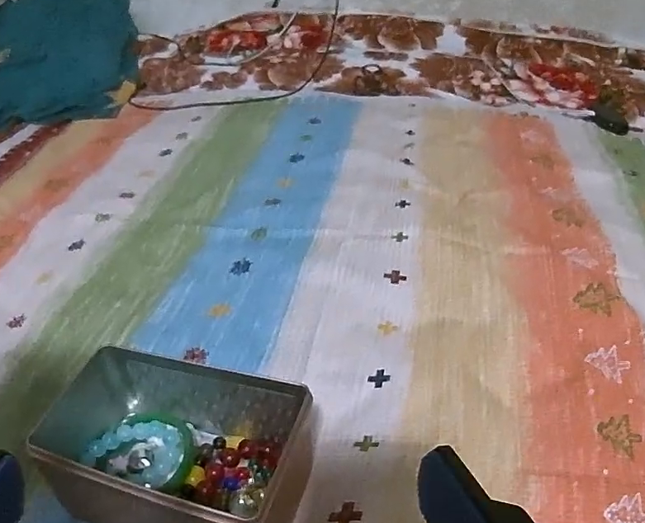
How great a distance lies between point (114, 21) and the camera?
1.055 meters

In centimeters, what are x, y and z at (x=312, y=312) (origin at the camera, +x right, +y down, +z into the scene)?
(-0.8, 4.2, 42.0)

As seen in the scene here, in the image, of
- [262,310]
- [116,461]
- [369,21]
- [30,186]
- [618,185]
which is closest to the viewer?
[116,461]

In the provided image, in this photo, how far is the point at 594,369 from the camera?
36.0 cm

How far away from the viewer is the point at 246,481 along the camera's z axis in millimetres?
291

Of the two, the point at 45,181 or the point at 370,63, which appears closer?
the point at 45,181

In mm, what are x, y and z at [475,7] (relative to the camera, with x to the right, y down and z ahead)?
(354, -559, 985)

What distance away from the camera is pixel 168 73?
0.989 m

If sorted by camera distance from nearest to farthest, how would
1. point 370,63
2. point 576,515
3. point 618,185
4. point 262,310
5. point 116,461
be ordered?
point 576,515 < point 116,461 < point 262,310 < point 618,185 < point 370,63

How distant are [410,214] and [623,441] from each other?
1.020 feet

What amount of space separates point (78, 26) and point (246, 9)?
0.394 metres

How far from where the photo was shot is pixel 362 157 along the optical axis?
0.646m

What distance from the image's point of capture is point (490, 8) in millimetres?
977

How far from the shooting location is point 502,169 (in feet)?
2.029

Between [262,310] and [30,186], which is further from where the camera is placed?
[30,186]

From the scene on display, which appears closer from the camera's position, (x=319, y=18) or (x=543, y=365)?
(x=543, y=365)

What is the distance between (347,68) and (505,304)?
2.183 ft

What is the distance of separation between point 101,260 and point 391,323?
0.297m

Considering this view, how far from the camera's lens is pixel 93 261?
484 millimetres

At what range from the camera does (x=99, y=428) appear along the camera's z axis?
0.300 meters

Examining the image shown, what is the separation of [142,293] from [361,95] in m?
0.571

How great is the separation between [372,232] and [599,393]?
26.5cm

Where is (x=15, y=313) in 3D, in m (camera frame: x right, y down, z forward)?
(-0.292, 0.044, 0.421)
